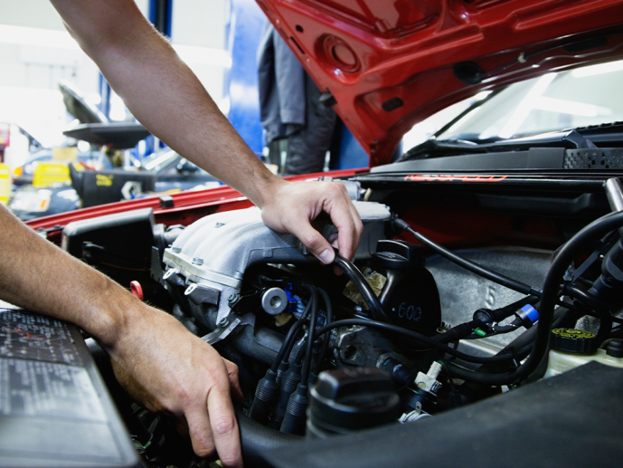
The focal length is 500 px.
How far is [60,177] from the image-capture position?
447cm

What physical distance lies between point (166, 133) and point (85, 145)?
824 cm

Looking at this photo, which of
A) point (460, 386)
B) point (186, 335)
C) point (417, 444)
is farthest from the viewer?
point (460, 386)

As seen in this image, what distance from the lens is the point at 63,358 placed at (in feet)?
1.77

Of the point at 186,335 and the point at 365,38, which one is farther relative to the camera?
the point at 365,38

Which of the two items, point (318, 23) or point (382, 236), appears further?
point (318, 23)

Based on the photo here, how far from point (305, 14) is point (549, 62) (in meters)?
0.62

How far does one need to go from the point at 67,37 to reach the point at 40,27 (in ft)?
2.29

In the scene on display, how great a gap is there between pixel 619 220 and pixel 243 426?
1.67 feet

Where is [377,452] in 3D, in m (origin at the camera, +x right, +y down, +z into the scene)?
(0.05, 0.16, 0.38)

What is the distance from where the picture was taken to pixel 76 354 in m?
0.56

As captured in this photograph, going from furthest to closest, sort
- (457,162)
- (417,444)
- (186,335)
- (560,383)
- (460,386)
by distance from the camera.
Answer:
1. (457,162)
2. (460,386)
3. (186,335)
4. (560,383)
5. (417,444)

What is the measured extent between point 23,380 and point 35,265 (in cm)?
22

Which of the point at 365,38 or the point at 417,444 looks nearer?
the point at 417,444

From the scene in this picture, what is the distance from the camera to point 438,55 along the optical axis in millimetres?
1269

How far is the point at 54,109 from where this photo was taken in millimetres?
11876

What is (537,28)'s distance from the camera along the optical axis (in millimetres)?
1087

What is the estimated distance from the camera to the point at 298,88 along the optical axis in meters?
3.19

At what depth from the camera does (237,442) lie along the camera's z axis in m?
0.64

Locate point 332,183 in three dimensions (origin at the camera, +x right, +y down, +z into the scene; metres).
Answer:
(0.04, -0.10, 0.97)

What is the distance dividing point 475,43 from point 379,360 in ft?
2.56

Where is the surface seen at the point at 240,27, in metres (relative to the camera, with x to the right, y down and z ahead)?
(-0.67, -1.93, 4.68)

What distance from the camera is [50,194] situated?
288 centimetres
